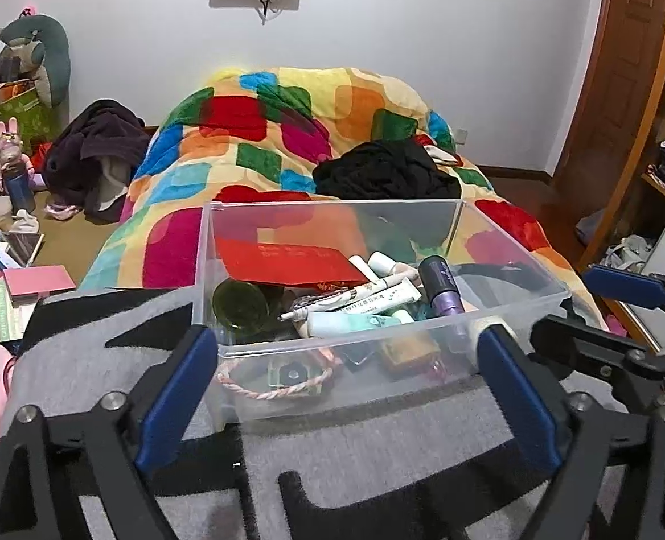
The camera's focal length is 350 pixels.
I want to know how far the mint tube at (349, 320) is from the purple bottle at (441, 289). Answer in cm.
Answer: roughly 7.6 cm
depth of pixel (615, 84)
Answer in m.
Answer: roughly 1.360 m
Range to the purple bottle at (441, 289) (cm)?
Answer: roughly 26.2 cm
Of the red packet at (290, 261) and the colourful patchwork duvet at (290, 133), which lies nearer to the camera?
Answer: the red packet
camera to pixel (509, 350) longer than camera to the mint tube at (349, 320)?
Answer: no
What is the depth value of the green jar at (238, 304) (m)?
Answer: roughly 0.230 m
